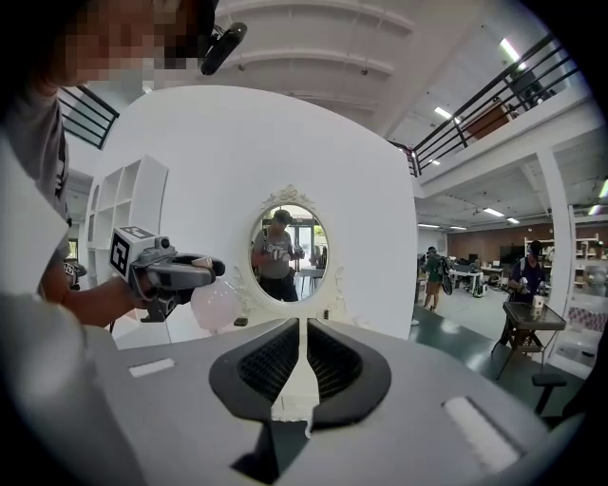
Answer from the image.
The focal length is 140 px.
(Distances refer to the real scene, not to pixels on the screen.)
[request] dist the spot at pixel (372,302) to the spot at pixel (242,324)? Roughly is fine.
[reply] ~82 centimetres
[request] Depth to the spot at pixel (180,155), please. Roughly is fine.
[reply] ~77 centimetres
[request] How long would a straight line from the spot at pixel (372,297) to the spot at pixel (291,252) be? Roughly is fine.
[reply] ~60 centimetres
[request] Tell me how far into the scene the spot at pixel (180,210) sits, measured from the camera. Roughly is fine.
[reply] ~78 centimetres
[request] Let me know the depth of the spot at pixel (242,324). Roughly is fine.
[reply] ~74 centimetres
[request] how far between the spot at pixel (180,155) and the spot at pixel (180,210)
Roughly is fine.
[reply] ~45 centimetres
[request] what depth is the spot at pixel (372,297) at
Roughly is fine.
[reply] ~85 centimetres
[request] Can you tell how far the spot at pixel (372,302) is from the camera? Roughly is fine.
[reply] ~85 centimetres
